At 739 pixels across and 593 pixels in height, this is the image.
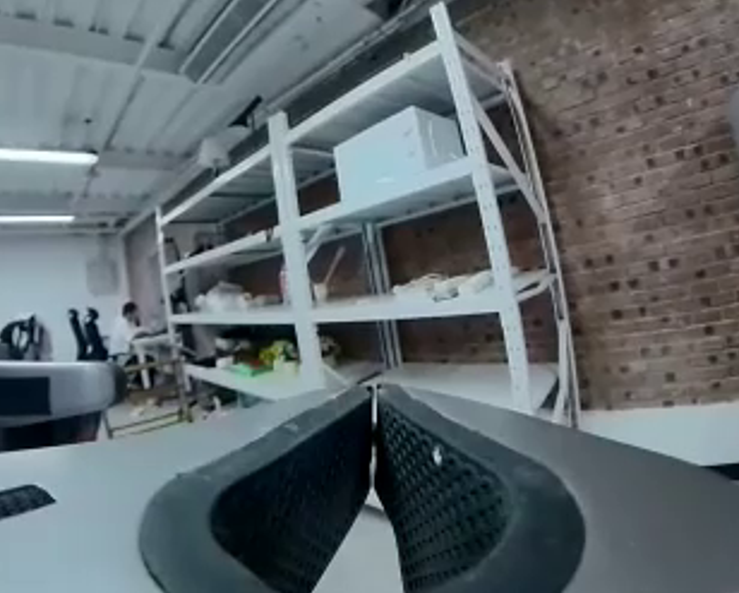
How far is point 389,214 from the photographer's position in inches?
74.14

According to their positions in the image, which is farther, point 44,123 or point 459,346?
point 44,123

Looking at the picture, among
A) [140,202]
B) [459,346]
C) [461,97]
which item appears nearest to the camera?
[461,97]

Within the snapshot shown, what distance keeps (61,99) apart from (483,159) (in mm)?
3508

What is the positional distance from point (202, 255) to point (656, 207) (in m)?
2.614

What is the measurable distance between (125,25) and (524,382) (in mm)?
2919

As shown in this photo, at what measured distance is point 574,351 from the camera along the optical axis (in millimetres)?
1557

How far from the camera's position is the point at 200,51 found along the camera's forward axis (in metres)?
1.836

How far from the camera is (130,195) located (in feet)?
17.300

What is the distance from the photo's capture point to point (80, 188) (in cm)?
454.8

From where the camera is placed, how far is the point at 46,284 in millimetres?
5078

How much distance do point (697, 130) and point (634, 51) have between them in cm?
42.8

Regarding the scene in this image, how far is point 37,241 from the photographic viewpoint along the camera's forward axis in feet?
16.121

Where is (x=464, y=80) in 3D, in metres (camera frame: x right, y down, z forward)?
(0.301, -0.658, 0.965)

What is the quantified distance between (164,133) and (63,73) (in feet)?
4.736

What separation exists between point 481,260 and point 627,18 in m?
1.333

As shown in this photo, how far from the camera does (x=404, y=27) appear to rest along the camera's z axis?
1724mm

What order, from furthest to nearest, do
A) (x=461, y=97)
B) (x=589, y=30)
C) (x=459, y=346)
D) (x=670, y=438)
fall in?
(x=459, y=346)
(x=670, y=438)
(x=589, y=30)
(x=461, y=97)

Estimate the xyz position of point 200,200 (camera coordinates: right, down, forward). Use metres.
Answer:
(-1.232, -0.656, 2.403)

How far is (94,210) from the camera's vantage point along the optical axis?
4983 millimetres

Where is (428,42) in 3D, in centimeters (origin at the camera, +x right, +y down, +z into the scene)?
(33.9, -140.5, 168.0)

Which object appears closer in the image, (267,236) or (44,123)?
(267,236)
